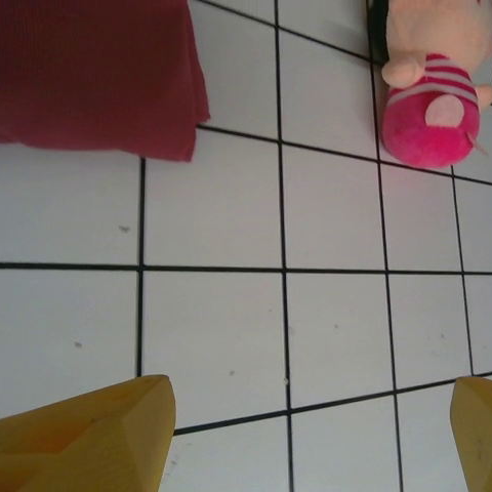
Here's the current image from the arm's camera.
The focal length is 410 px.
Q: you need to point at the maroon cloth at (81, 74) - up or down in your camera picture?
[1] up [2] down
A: 1
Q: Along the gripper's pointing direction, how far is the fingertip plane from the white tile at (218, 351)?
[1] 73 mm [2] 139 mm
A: 2
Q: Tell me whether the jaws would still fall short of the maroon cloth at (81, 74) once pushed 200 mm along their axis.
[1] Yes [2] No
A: 2
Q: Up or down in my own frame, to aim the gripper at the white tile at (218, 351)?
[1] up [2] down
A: 2
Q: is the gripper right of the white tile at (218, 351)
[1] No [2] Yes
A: 2
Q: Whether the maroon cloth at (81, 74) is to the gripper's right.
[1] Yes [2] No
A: 2
